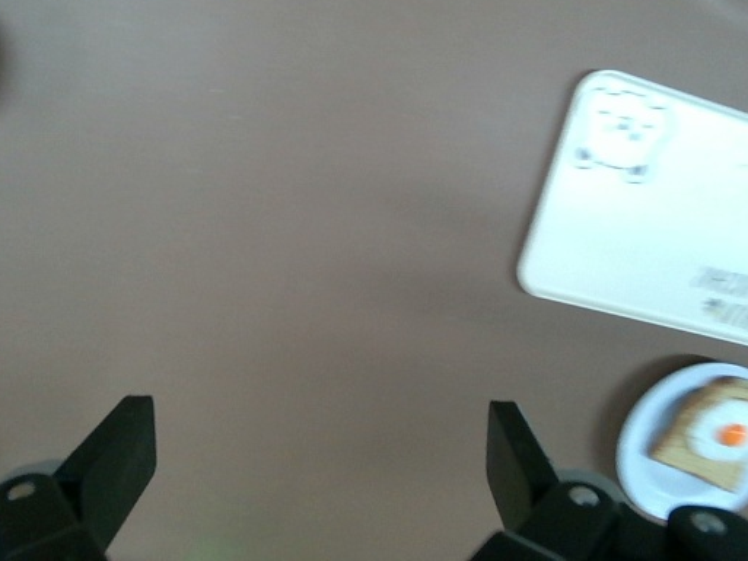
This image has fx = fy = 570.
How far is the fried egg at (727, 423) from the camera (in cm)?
68.4
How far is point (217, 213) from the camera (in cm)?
60.2
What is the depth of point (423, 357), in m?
0.665
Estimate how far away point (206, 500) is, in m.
0.663
